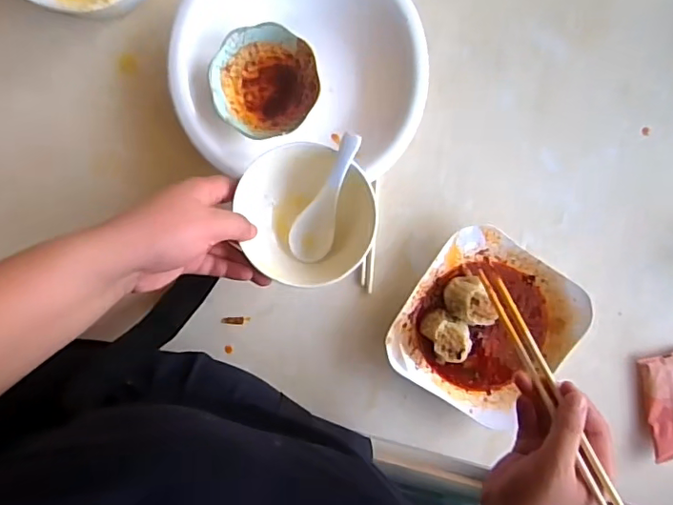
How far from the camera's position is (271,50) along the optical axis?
19.56 inches

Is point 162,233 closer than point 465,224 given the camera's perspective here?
Yes

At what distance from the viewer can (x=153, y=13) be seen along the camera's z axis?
515 mm

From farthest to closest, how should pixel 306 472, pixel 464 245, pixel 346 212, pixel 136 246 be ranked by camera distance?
pixel 464 245
pixel 346 212
pixel 136 246
pixel 306 472

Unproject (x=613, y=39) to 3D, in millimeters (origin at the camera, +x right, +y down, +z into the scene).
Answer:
(270, -206, 542)

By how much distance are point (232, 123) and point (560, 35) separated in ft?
1.084

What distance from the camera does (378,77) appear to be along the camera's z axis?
1.650 ft

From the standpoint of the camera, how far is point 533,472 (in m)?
0.383

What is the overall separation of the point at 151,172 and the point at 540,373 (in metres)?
0.388

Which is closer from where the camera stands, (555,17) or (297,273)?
(297,273)

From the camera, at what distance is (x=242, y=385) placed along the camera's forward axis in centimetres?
44.0

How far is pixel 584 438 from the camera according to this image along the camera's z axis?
389 mm

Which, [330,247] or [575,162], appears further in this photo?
[575,162]

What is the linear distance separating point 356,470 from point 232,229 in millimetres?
201

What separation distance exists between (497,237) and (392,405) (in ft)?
0.657

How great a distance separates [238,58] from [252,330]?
0.836 ft

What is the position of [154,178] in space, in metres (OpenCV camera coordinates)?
(-0.173, -0.069, 0.514)

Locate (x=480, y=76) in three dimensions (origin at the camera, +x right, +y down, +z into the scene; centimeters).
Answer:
(14.1, -17.1, 53.9)

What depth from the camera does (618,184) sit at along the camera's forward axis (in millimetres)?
553

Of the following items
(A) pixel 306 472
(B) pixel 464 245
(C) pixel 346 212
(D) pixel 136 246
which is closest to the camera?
(A) pixel 306 472

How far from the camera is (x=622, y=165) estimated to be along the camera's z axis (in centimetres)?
55.2

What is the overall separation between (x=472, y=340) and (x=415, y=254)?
104 millimetres

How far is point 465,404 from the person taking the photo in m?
0.528
